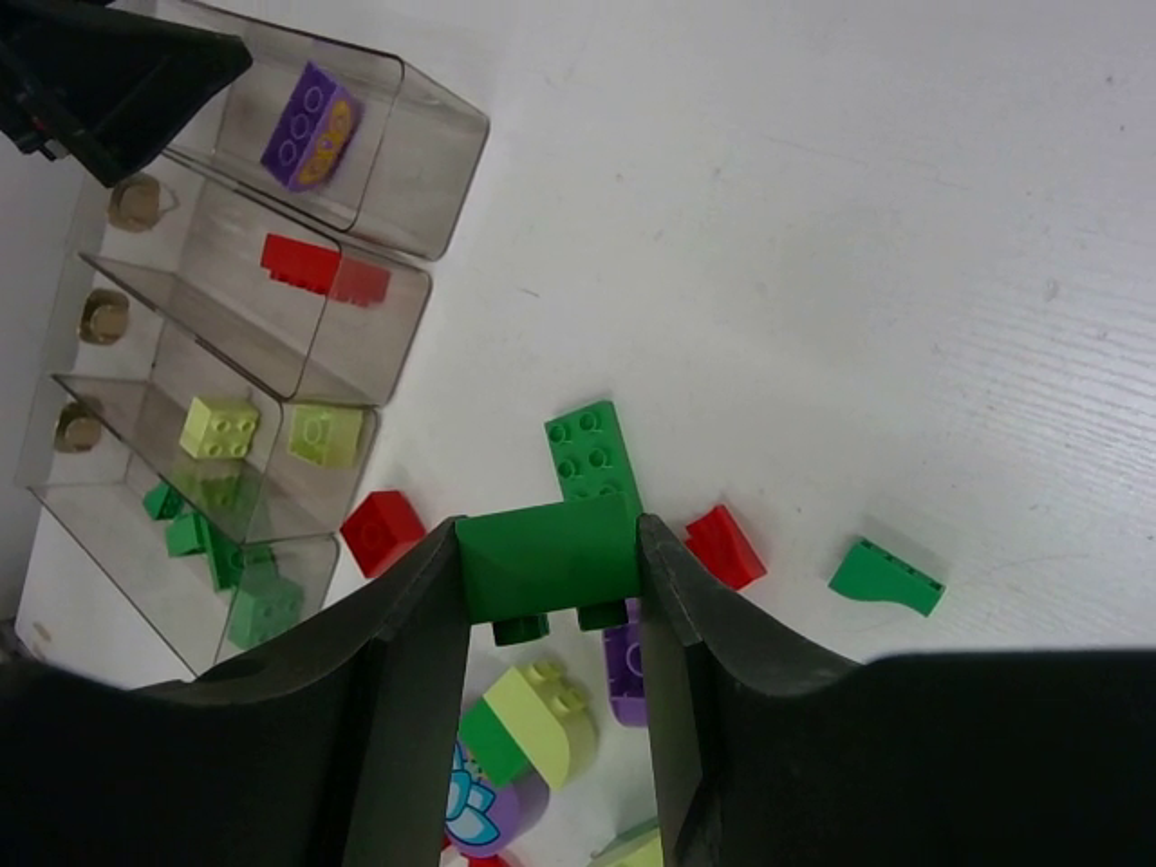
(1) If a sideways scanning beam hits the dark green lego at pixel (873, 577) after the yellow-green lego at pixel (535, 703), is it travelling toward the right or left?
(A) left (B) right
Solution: (B) right
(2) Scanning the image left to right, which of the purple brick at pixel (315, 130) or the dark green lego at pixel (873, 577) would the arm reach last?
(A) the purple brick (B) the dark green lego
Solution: (B) the dark green lego
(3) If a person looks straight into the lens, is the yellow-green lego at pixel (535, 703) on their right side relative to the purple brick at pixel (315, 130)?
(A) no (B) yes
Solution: (A) no
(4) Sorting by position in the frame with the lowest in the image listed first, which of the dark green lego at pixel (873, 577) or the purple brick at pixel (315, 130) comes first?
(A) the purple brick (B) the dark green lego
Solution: (B) the dark green lego
